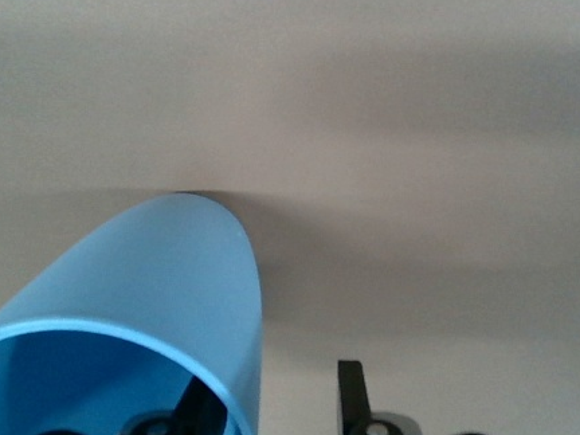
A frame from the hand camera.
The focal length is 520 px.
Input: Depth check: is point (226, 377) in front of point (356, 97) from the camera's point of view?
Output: Yep.
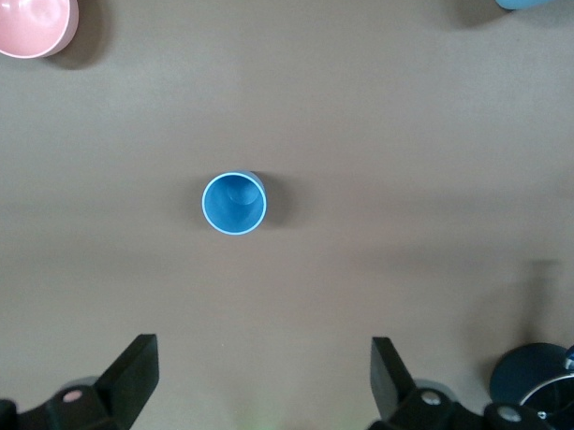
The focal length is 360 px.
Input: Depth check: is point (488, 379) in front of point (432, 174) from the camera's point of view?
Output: Nope.
